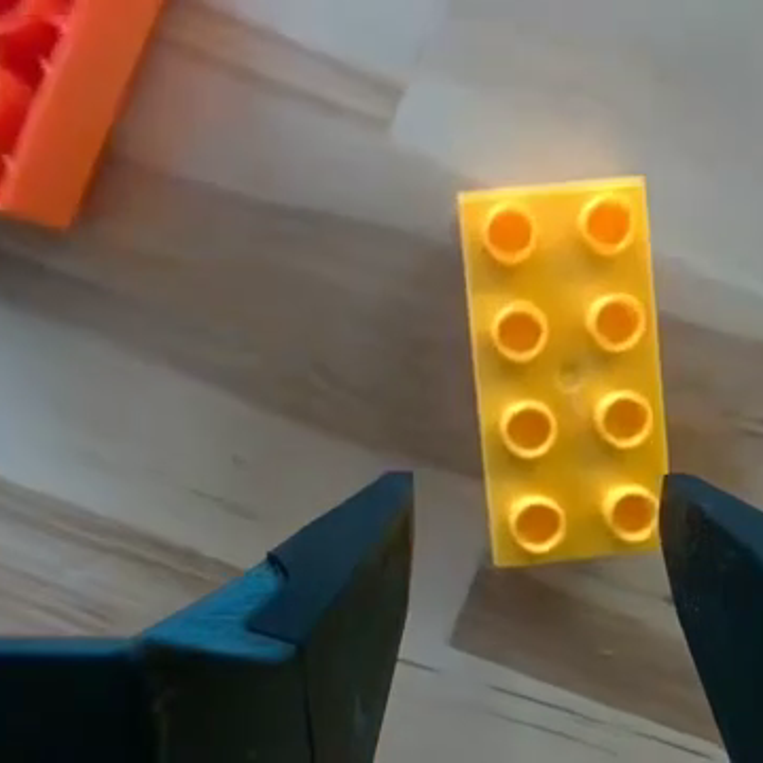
Would the yellow eight-stud block at (564, 369) be too wide for fingers opened to 20 mm?
[1] Yes
[2] No
[1]
Centring the yellow eight-stud block at (564, 369) horizontally in the frame: does it need to travel right or left?
[1] right
[2] left
[2]
